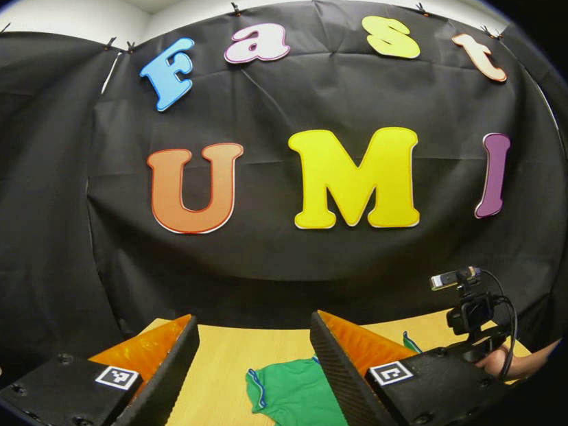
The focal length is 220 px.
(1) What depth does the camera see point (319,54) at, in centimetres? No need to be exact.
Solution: ~42cm
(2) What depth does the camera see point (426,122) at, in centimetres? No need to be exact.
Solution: ~40cm
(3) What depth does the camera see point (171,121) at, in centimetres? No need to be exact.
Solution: ~46cm
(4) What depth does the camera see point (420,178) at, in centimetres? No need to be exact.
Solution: ~43cm
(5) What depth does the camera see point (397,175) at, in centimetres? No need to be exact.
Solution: ~44cm
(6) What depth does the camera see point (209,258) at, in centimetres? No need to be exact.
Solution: ~51cm
